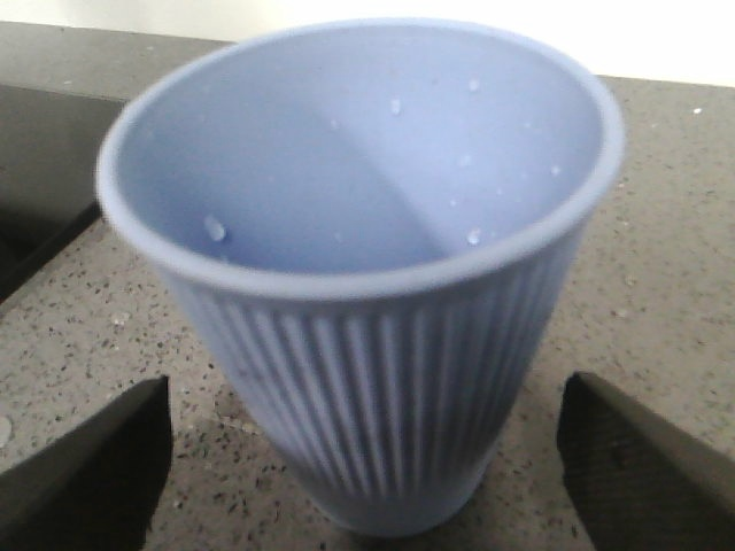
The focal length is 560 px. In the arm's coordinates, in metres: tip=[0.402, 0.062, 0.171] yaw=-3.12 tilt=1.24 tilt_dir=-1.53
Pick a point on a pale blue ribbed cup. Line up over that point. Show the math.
Pale blue ribbed cup: at (358, 200)
Where the gripper would land: (389, 512)
Gap right in the image ≈ -0.001 m
Gap up in the image ≈ 0.045 m
Image right, in the arm's axes = (cos(yaw), sin(yaw)) = (cos(-3.12), sin(-3.12)) = (-1.000, -0.022)
Image up, in the arm's axes = (-sin(yaw), cos(yaw)) = (0.022, -1.000)
Move = gap right * image right + gap up * image up = -0.001 * (-1.000, -0.022) + 0.045 * (0.022, -1.000) = (0.002, -0.045) m
Goal = tip + move = (0.402, 0.062) + (0.002, -0.045) = (0.404, 0.017) m
Length of the move = sqrt(0.002^2 + (-0.045)^2) = 0.045 m
Lined up before moving (within 0.02 m)? 0.045 >= 0.02, so no
